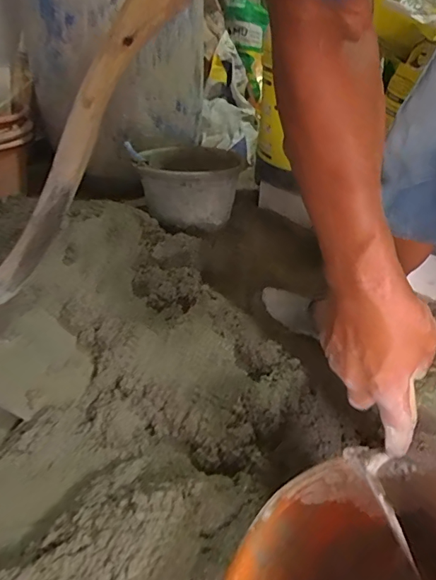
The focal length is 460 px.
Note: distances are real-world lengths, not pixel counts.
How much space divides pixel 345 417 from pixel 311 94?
0.55 m

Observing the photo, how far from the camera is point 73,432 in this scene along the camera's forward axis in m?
0.71

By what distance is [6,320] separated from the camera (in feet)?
2.68

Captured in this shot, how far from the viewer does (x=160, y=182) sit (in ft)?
3.47

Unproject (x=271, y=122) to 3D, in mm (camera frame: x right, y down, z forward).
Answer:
(137, -424, 1114)

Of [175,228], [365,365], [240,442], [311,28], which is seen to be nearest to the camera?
[311,28]

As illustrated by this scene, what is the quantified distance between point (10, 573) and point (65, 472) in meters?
0.14

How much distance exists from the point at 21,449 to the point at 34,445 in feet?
0.05

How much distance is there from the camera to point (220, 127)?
157.7 cm

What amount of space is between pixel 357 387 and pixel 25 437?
50.2 centimetres

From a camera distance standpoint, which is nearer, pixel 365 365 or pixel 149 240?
pixel 365 365

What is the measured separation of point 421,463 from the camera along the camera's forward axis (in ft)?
1.45

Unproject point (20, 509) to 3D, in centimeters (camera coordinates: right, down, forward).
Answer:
(-23.5, 26.3, 63.3)

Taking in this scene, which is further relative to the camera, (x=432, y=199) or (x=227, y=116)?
(x=227, y=116)

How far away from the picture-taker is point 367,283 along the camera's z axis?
0.32m

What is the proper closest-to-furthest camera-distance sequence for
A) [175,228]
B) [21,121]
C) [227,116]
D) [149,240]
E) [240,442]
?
[240,442]
[149,240]
[175,228]
[21,121]
[227,116]

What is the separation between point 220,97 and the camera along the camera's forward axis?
1.58 m

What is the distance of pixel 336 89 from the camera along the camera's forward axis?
0.30m

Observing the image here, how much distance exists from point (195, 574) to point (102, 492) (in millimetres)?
163

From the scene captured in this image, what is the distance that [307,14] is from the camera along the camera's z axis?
28.6 cm

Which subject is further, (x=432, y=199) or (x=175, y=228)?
(x=175, y=228)

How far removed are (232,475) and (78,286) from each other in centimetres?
44.8

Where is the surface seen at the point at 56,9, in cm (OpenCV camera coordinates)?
(-38.8, -68.7, 111.3)
